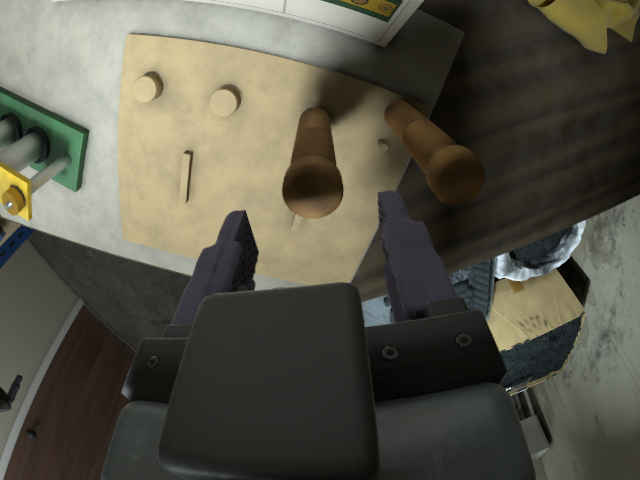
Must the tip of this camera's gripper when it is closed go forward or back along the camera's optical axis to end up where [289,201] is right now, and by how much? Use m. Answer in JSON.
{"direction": "forward", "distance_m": 0.031}

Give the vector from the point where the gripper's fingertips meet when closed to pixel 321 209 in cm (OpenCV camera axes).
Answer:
(0.4, -1.1, 3.4)

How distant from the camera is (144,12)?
9.59 inches

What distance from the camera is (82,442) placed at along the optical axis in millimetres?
1281

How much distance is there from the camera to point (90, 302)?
1.751 metres

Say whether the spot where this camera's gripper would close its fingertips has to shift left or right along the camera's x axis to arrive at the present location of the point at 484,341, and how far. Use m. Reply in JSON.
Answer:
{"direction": "right", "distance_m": 0.041}

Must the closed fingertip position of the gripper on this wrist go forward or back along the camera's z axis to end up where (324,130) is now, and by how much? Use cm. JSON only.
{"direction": "forward", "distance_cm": 9.1}

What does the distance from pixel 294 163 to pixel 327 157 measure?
33 millimetres

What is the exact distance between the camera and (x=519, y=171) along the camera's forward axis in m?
0.366

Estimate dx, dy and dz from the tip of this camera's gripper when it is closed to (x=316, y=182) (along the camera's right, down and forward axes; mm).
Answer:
(1, -25, 23)

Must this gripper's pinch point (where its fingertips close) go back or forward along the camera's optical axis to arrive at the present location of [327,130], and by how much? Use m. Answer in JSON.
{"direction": "forward", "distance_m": 0.098}

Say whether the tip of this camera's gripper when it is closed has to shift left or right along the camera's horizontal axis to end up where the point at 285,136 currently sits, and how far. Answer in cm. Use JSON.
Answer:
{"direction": "left", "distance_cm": 3.6}

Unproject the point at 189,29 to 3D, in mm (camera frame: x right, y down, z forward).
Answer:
(-141, -227, 263)

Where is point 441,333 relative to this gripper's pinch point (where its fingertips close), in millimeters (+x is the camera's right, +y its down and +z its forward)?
(31, 30, -91)

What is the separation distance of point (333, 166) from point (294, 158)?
0.040 metres

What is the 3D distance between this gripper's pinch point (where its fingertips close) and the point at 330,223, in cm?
24.9

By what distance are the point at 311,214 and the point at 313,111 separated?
0.154 m

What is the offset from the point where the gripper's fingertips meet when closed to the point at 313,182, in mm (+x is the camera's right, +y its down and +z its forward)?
(-1, -25, 23)

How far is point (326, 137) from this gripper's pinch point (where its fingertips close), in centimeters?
10.6

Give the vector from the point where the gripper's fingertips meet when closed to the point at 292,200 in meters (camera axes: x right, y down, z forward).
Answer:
(-0.014, -0.016, 0.030)
